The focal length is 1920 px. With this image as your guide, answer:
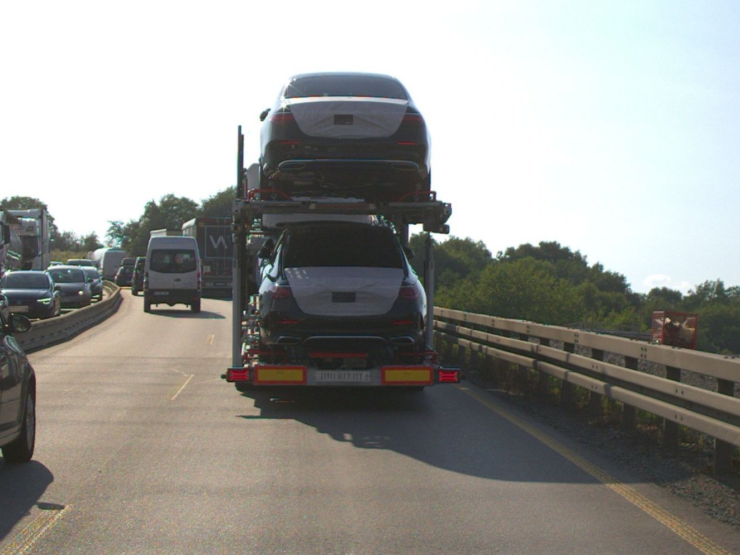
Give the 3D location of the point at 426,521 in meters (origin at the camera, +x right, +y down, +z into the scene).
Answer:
(0.34, 1.47, 11.59)

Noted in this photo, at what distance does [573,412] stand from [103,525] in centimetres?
1030

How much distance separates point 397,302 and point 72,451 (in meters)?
5.33

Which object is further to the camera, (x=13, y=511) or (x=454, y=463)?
(x=454, y=463)

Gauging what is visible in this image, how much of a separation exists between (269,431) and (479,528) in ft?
22.6

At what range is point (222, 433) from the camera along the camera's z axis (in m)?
18.0

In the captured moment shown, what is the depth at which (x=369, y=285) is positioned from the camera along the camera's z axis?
2006 cm

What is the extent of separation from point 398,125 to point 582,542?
9946 mm

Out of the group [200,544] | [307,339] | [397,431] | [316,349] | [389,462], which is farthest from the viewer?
[316,349]

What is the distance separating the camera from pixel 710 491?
13.4 metres

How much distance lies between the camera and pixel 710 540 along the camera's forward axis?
35.8ft

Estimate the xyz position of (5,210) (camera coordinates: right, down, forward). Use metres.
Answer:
(-12.45, -2.26, 65.31)

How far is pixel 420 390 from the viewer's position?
66.8ft

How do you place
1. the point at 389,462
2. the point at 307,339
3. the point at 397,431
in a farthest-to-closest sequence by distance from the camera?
the point at 307,339, the point at 397,431, the point at 389,462

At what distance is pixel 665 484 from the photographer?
13.8m

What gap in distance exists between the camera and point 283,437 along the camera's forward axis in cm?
1735

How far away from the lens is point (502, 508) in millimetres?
12334

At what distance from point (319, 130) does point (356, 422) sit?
306cm

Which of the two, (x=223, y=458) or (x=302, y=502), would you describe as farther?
(x=223, y=458)

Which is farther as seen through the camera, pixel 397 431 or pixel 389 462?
pixel 397 431

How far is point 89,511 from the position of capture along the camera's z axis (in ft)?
38.6

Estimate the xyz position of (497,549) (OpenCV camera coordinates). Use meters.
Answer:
(0.70, 1.48, 10.51)

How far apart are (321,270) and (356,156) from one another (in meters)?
1.32
